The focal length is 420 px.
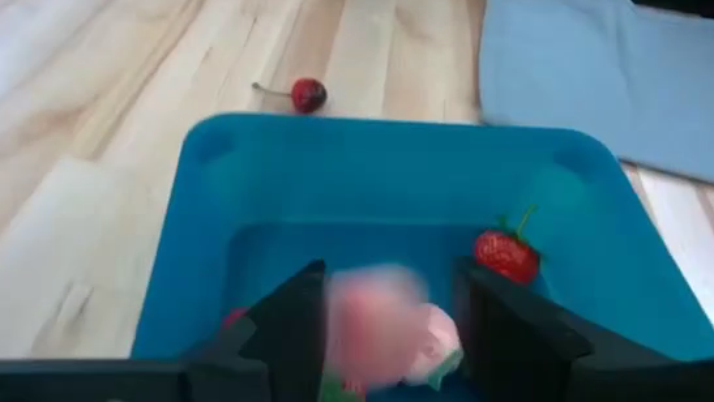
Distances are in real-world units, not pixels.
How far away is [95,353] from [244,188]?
9.5 cm

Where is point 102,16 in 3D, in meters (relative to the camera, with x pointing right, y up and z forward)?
(-0.196, 0.142, 0.318)

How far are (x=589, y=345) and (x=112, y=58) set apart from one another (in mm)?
331

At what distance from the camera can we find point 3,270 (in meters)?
0.192

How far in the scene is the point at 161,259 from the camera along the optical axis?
134 mm

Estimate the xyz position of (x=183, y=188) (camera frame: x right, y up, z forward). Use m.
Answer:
(-0.064, 0.005, 0.155)

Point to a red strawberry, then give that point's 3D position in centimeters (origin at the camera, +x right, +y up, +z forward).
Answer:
(507, 253), at (7.0, -2.5, 19.9)

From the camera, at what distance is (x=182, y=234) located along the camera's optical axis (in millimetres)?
151

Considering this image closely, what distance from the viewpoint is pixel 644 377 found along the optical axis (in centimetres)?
4.5

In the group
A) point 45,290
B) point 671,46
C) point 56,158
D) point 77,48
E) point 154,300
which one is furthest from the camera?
point 671,46

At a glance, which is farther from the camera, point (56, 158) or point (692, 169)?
point (692, 169)

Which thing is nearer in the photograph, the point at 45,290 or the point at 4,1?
the point at 45,290

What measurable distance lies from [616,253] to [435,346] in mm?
89

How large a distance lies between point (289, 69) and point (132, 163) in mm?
129

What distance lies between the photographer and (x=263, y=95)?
28.7 centimetres

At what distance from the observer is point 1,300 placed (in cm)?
18.4

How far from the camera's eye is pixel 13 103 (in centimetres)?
25.4

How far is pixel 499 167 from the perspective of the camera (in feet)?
0.688
